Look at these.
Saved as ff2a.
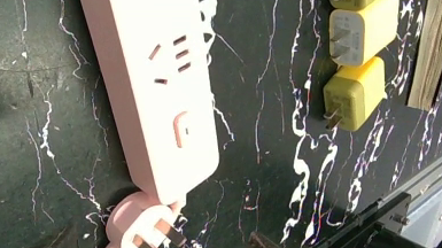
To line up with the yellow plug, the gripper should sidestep right.
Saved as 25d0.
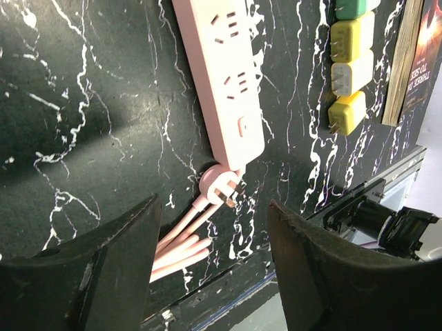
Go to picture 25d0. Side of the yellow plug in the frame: right.
